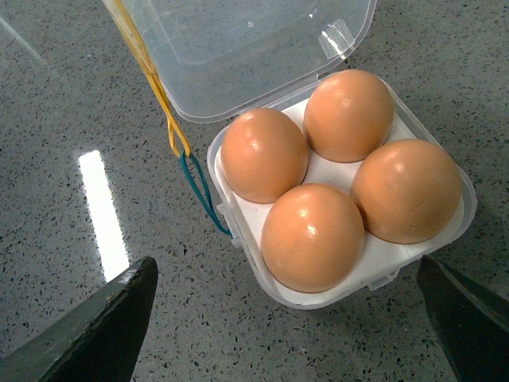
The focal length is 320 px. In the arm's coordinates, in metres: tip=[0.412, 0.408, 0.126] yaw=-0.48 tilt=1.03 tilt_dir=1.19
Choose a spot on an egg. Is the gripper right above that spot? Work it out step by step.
Egg: at (312, 236)
Where the gripper would land: (286, 288)
Gap right in the picture ≈ 0.011 m
Gap up in the picture ≈ 0.015 m
Picture right, in the arm's axes = (cos(yaw), sin(yaw)) = (cos(-0.48), sin(-0.48)) = (0.887, -0.462)
Picture up, in the arm's axes = (-sin(yaw), cos(yaw)) = (0.462, 0.887)
Move = gap right · picture right + gap up · picture up = 0.011 · (0.887, -0.462) + 0.015 · (0.462, 0.887) = (0.017, 0.008) m
Goal = tip + move = (0.412, 0.408) + (0.017, 0.008) = (0.429, 0.416) m
Distance to move = √(0.017² + 0.008²) = 0.019 m
Lined up (within 0.02 m)? 0.019 < 0.02, so yes
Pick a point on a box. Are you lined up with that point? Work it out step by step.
Box: at (385, 263)
Where the gripper would land: (286, 288)
Gap right in the picture ≈ 0.041 m
Gap up in the picture ≈ 0.011 m
Picture right, in the arm's axes = (cos(yaw), sin(yaw)) = (cos(-0.48), sin(-0.48)) = (0.887, -0.462)
Picture up, in the arm's axes = (-sin(yaw), cos(yaw)) = (0.462, 0.887)
Move = gap right · picture right + gap up · picture up = 0.041 · (0.887, -0.462) + 0.011 · (0.462, 0.887) = (0.041, -0.009) m
Goal = tip + move = (0.412, 0.408) + (0.041, -0.009) = (0.453, 0.399) m
Distance to move = √(0.041² + (-0.009)²) = 0.042 m
Lined up (within 0.02 m)? 0.042 ≥ 0.02, so no
